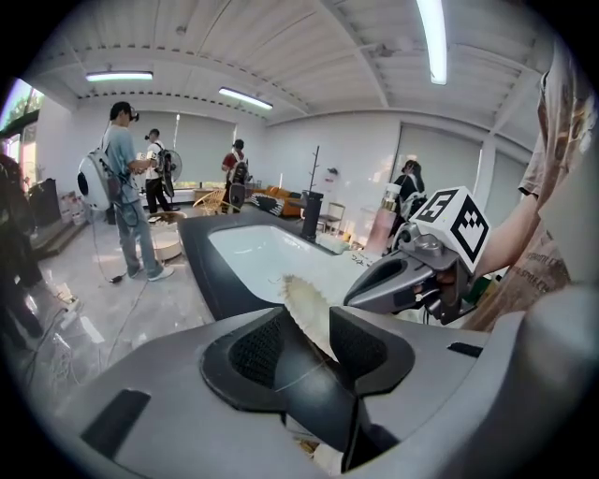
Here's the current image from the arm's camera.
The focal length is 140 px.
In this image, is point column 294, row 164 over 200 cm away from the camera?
yep
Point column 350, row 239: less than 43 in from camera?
nope
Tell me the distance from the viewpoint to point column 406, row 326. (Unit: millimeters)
approx. 53 mm
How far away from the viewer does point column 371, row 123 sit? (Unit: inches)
approx. 94.3 in
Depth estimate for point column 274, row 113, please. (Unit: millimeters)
approx. 3488 mm
